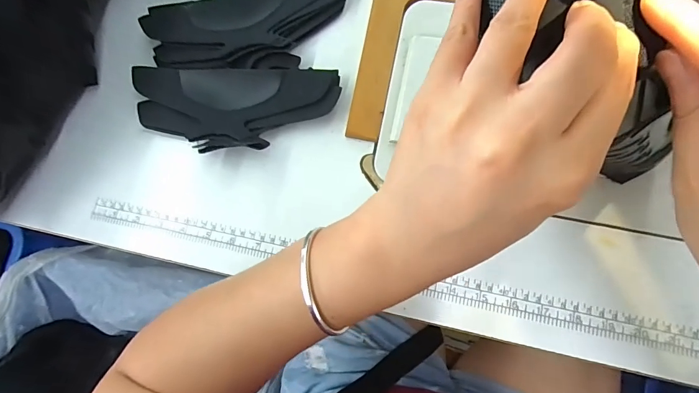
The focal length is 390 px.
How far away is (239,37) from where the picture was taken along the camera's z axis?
0.388 m

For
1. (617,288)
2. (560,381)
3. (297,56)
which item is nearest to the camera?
(617,288)

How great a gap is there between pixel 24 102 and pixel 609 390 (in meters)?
0.697

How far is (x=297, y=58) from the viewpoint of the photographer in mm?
387

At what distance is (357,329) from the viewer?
0.497 metres

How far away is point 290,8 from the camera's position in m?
0.390

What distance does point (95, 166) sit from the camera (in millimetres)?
397

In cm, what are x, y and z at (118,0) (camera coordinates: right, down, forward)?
(-24.0, -20.4, 41.0)

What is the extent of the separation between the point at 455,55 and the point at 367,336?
41.0 cm

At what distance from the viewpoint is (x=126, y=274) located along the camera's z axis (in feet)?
1.870

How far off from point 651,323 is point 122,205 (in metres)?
0.486

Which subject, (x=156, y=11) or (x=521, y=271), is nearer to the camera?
(x=521, y=271)

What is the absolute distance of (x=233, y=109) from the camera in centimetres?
38.0

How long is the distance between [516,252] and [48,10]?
0.467m

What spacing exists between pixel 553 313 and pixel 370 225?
22.1cm

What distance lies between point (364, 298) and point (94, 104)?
370 mm

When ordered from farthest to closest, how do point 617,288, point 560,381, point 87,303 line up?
1. point 87,303
2. point 560,381
3. point 617,288

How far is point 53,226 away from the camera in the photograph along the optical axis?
0.397m

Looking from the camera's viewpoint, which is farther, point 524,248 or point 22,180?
point 22,180

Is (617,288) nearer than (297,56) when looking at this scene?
Yes

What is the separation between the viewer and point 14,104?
13.80 inches

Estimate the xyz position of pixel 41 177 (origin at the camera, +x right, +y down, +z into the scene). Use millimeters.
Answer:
(-311, -19, 399)

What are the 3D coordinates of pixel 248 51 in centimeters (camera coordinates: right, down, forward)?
(-9.9, -14.2, 38.6)
